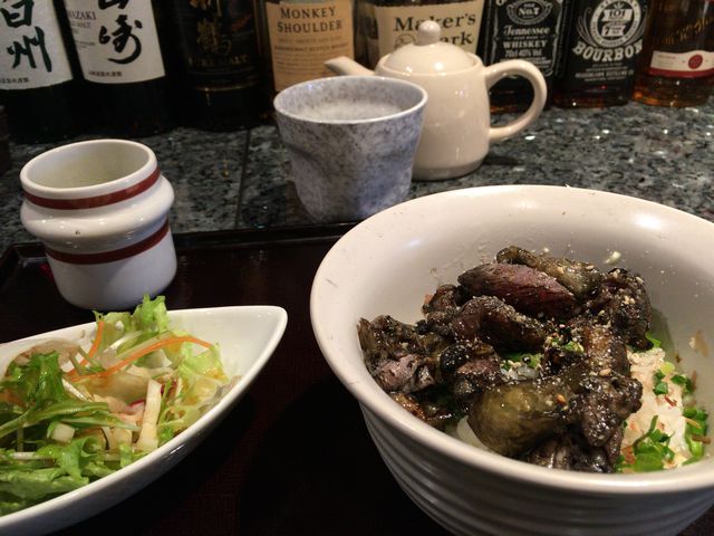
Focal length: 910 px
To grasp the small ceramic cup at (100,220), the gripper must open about 3.0 inches.
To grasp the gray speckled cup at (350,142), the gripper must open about 3.7 inches.
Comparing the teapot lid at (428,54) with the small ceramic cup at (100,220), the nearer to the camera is the small ceramic cup.
